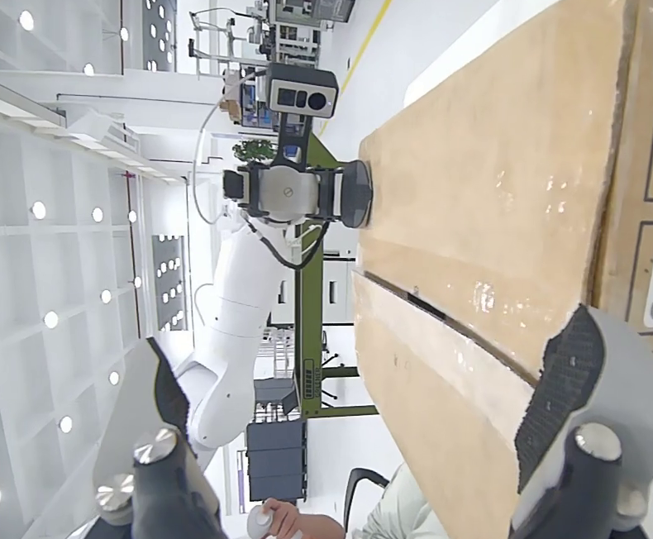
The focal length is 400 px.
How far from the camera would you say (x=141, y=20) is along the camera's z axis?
245.07 inches

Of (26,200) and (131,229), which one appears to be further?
(131,229)

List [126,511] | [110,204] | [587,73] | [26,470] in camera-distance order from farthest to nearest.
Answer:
[110,204] → [26,470] → [587,73] → [126,511]

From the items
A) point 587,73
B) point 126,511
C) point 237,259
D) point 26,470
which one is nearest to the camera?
point 126,511

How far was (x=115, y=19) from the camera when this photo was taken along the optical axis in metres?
6.192

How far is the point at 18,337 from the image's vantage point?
4666 mm

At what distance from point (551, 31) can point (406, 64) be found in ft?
7.708

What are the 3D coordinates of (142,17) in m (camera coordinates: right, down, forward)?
(-2.635, -3.597, 6.223)

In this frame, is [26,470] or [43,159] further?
[43,159]

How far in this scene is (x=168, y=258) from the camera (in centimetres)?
668.6

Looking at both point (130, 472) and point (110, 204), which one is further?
point (110, 204)

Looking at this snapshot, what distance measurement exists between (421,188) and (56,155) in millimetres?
6621

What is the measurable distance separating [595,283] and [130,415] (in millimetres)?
125

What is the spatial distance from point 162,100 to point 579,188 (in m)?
6.195

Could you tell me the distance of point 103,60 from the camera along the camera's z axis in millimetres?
6092

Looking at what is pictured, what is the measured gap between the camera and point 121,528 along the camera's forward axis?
0.075 m

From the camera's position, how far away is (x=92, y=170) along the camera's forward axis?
6269 millimetres

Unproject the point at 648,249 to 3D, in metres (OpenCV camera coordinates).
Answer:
(0.086, -0.007, 0.095)

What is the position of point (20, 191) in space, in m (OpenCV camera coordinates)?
(-3.556, -0.898, 5.005)

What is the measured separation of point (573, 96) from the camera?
0.105 m

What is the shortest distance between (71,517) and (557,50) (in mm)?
6646

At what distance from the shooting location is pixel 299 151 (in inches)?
17.61

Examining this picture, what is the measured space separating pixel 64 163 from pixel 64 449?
12.226 ft
